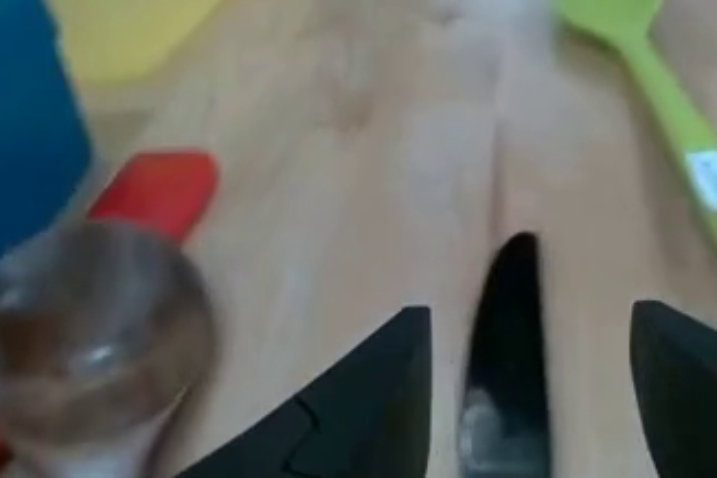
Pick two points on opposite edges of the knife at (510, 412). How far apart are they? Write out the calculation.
True size ≈ 2.0 cm
Edge pixels: (461, 412), (547, 412)
Size in pixels = 547 - 461 = 86 px
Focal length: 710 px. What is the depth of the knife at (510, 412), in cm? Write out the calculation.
Depth = focal length · true size / size in pixels = 710 · 2.0 / 86 = 16.5 cm
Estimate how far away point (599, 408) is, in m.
0.163
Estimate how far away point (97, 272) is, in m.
0.178
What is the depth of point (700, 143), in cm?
21.0
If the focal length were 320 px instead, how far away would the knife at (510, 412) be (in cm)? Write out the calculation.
Depth = focal length · true size / size in pixels = 320 · 2.0 / 86 = 7.4 cm
